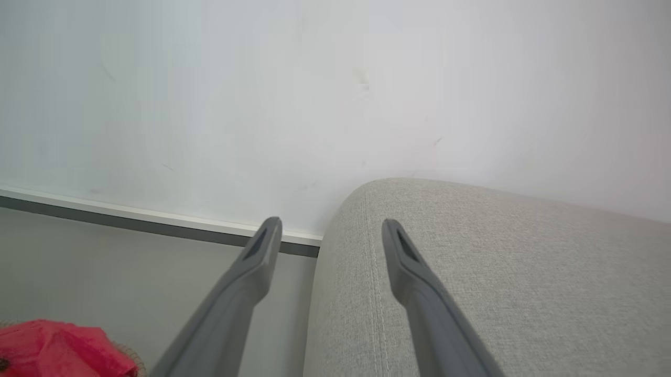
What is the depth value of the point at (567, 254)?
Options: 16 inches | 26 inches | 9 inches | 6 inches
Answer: 9 inches
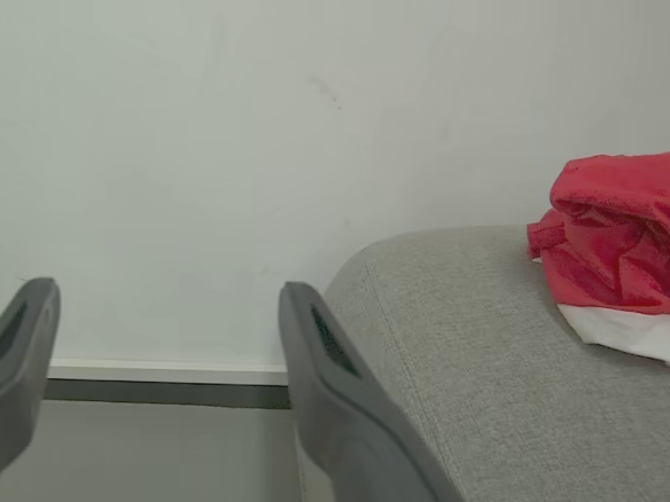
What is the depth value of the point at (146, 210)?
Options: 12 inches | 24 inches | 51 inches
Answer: 24 inches
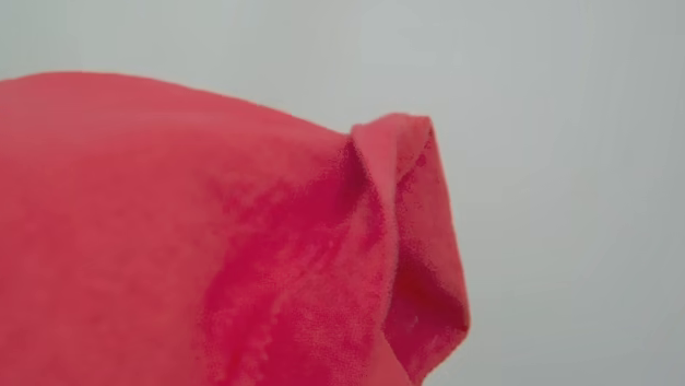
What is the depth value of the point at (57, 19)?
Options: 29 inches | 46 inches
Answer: 29 inches
